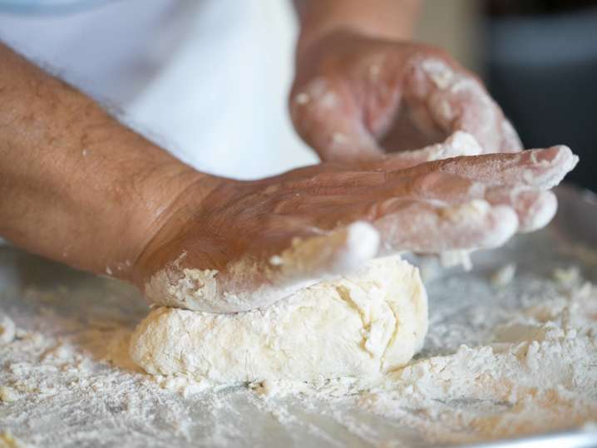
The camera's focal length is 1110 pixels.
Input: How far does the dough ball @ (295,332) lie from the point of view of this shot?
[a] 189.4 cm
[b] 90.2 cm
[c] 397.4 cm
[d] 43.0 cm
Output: [d]
